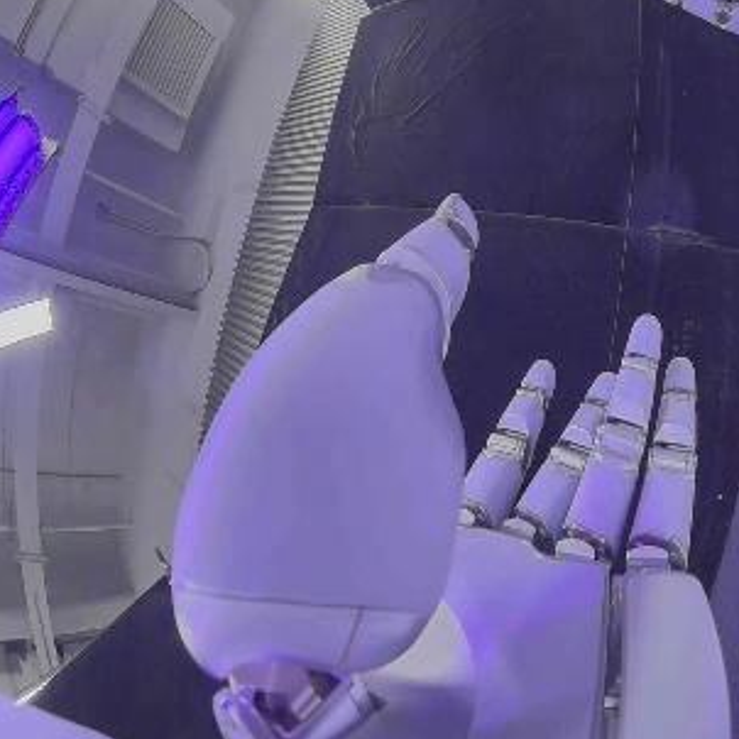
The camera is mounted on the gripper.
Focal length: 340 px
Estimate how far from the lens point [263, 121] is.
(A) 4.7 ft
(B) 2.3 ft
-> (A) 4.7 ft
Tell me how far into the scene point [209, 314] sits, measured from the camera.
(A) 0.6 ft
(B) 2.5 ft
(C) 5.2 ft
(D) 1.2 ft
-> (C) 5.2 ft
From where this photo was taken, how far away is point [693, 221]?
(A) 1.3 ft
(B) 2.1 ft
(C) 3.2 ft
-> (A) 1.3 ft
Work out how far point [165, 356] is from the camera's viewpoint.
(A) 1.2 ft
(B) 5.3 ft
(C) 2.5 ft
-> (B) 5.3 ft
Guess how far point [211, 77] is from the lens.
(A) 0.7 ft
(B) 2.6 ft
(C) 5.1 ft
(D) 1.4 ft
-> (C) 5.1 ft
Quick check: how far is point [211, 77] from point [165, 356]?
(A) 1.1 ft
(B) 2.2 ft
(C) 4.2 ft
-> (C) 4.2 ft
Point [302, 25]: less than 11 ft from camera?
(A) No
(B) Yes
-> (B) Yes
